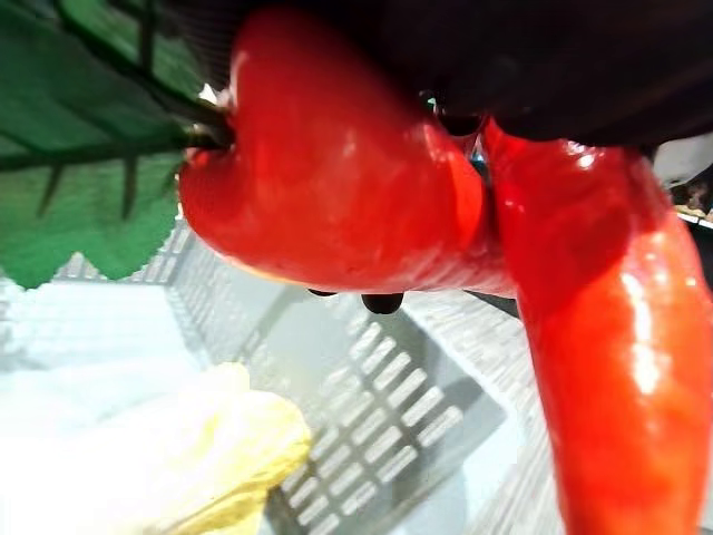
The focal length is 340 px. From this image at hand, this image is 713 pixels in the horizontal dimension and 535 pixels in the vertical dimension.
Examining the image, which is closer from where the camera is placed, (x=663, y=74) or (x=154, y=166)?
(x=663, y=74)

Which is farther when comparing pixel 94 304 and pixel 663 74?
pixel 94 304

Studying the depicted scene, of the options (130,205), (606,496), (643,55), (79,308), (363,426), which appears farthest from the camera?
(79,308)

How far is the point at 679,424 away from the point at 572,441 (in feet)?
0.068

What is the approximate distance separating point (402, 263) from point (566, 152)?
4.4 centimetres

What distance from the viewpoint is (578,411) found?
7.1cm

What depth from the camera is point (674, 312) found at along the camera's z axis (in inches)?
2.66

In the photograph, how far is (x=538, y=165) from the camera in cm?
7.9

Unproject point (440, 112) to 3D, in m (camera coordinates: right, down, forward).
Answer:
(0.017, -0.038, 0.077)

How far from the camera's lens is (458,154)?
0.072 metres

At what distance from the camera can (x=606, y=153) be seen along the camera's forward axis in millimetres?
75

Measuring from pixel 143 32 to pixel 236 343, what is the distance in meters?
0.255

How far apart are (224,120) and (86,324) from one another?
30.2 centimetres

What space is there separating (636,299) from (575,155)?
3.3 centimetres

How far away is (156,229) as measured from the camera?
0.333 ft

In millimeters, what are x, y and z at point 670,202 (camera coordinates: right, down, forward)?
(71, -18, 78)

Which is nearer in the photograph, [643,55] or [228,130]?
[643,55]

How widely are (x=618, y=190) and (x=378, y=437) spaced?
174 millimetres

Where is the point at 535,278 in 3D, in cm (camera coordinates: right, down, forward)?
(4.2, 0.0, 8.4)

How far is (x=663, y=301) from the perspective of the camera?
0.068 meters

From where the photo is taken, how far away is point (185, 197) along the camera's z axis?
7.7cm

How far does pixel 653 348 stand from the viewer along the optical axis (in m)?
0.064

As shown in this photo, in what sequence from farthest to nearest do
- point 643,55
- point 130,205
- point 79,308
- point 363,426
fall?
point 79,308, point 363,426, point 130,205, point 643,55
